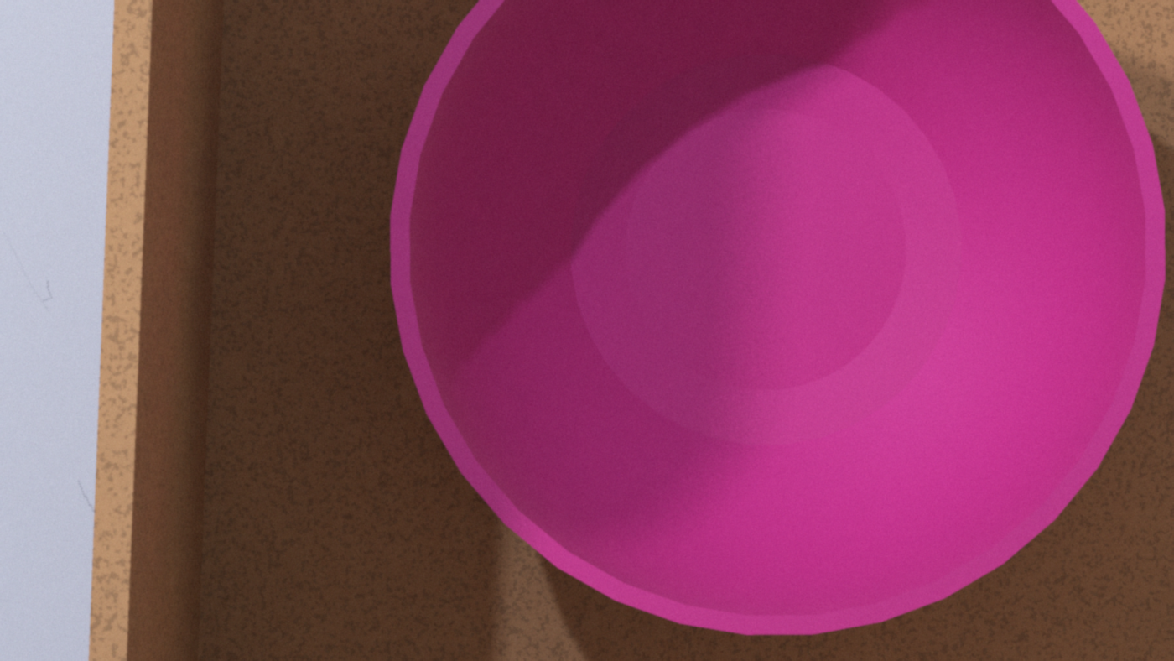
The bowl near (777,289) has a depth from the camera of 0.727 m.
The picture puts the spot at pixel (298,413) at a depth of 0.731 m.
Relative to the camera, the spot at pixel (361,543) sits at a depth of 0.731 m.
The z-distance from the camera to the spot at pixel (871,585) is 0.692 m.
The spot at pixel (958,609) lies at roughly 0.731 m from the camera.
